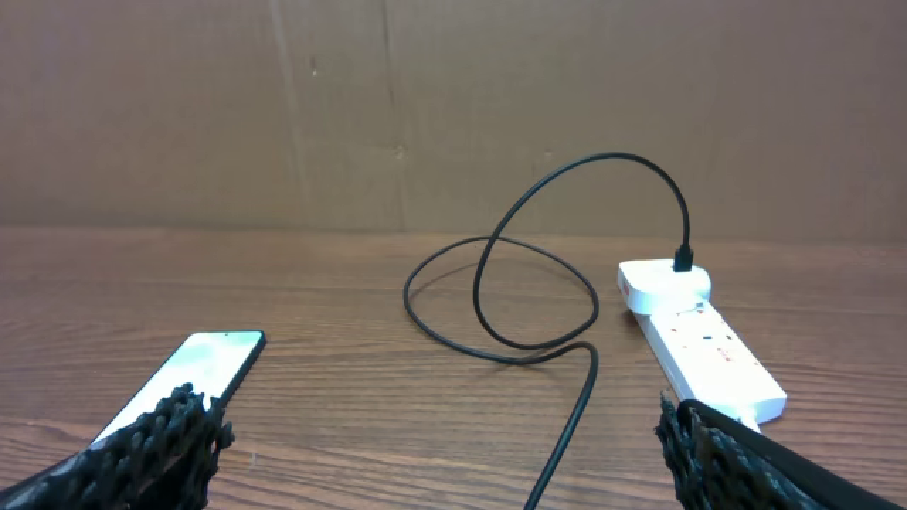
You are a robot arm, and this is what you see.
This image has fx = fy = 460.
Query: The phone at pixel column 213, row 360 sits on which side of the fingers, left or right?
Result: left
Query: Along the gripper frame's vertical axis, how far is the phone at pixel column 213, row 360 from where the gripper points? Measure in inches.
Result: down 7 in
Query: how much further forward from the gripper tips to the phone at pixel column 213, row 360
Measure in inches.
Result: 10 in
